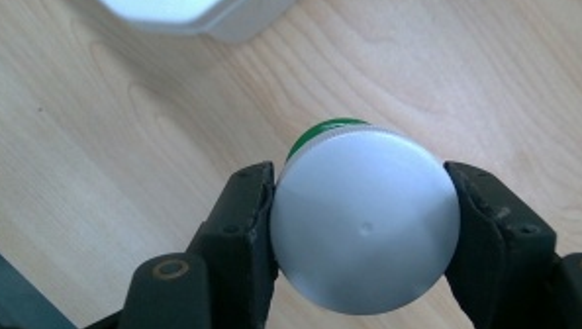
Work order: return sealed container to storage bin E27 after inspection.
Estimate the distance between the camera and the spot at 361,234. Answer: 8.6 centimetres
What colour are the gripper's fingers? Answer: The gripper's fingers are black.
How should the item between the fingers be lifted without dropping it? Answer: Keep a firm, even squeeze on both sides and lift it straight up slowly.
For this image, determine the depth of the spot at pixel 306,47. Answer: 23.8 centimetres
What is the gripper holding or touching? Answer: It has its fingers on either side of a round container with a pale lid and a bit of green showing.
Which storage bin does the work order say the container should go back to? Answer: Bin E27
